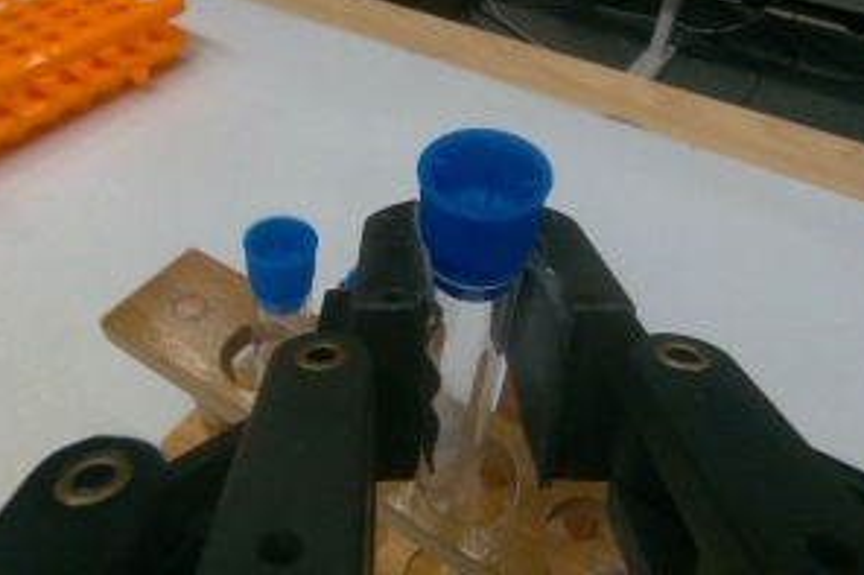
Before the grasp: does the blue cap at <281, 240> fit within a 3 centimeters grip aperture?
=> yes
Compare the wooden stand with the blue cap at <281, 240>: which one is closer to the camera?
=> blue cap
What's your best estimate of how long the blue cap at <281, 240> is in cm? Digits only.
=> 2.1
